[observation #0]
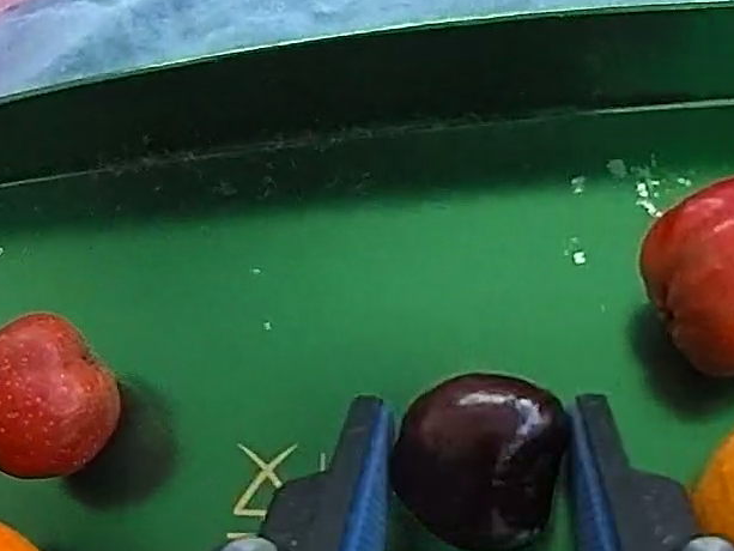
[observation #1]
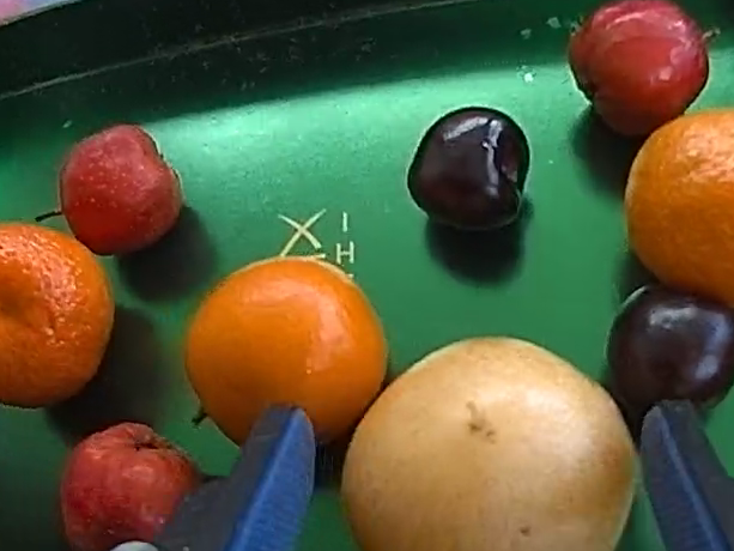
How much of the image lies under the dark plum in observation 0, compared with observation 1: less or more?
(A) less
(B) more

A

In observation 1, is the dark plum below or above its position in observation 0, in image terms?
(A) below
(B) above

B

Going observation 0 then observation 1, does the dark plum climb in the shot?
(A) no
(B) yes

B

